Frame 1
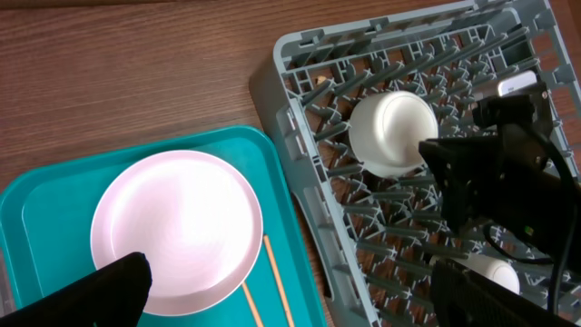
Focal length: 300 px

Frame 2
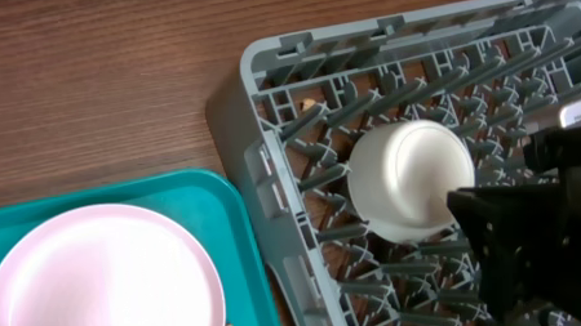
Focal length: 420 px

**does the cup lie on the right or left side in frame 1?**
Right

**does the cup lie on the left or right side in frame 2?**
Right

